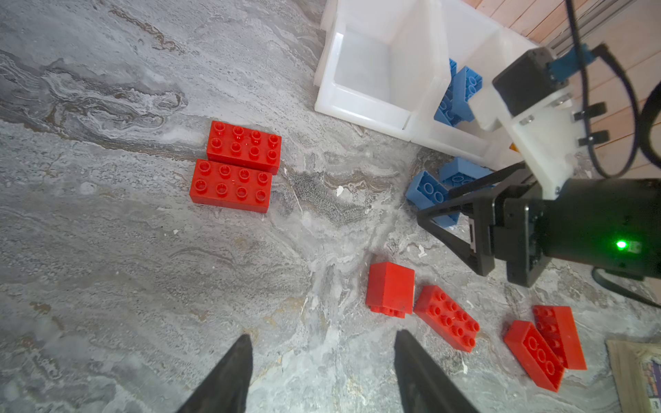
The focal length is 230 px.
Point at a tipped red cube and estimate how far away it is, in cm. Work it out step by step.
Pixel: (390, 286)
Edges: (367, 287), (414, 292)
Size in pixels = √((414 − 367)² + (292 − 287)²) = 47 px
Physical size ≈ 4.3 cm
Distance from the camera = focal length × physical size / size in pixels = 230 × 4.3 / 47 = 21.0 cm
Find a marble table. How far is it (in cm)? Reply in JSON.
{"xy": [107, 250], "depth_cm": 17.6}
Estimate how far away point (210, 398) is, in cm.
6.3
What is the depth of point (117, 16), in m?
0.227
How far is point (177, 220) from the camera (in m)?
0.198
